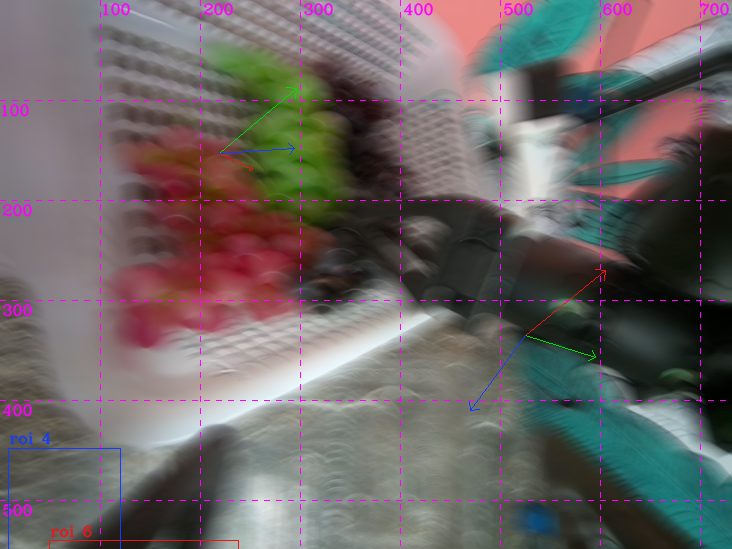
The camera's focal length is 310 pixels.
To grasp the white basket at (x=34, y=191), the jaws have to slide left.
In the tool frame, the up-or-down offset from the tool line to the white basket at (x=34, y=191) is 7 cm up.
